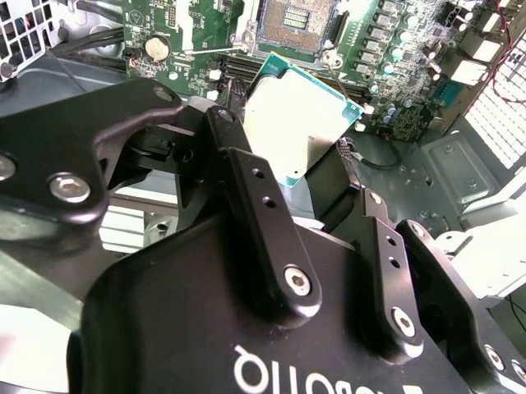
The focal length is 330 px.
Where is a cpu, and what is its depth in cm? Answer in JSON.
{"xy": [300, 123], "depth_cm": 14.6}
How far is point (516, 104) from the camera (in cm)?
24.2
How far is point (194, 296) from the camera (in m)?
0.063
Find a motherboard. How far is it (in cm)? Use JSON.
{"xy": [156, 12], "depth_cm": 27.1}
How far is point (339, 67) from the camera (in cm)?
29.7
